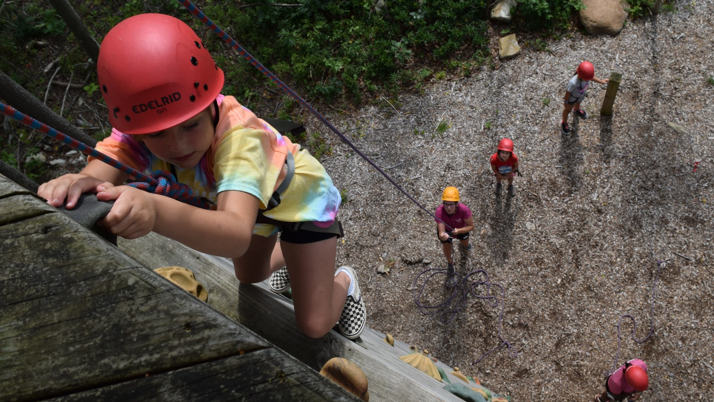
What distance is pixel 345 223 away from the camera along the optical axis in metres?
5.98

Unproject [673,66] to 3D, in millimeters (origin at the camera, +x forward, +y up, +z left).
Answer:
(5945, 1880, -4439)

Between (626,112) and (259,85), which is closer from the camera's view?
(626,112)

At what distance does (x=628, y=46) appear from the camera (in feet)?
20.4

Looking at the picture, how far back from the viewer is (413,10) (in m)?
6.88

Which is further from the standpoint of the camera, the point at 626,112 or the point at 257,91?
the point at 257,91

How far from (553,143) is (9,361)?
6.17 meters

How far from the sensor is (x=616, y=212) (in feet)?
17.3

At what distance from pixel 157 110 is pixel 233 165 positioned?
373 millimetres

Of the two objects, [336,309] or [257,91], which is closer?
[336,309]

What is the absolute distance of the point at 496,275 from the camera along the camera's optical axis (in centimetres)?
525

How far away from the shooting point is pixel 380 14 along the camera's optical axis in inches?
276

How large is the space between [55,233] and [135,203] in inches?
18.1

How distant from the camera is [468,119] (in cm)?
628

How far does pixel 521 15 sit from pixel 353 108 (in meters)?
3.00

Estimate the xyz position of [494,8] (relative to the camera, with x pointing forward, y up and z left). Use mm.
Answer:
(6719, 3049, -2177)

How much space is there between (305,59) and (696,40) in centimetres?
571

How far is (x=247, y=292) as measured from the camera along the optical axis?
2459 millimetres

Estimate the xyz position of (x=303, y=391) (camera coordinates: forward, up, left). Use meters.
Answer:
(0.64, -0.29, 0.08)

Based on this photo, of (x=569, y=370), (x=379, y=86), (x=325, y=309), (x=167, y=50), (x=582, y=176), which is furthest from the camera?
(x=379, y=86)

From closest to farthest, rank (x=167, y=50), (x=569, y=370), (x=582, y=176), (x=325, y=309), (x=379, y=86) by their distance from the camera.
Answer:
(x=167, y=50) → (x=325, y=309) → (x=569, y=370) → (x=582, y=176) → (x=379, y=86)

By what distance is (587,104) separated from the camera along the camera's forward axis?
6008 millimetres

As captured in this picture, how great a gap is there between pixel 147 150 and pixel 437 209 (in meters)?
3.43
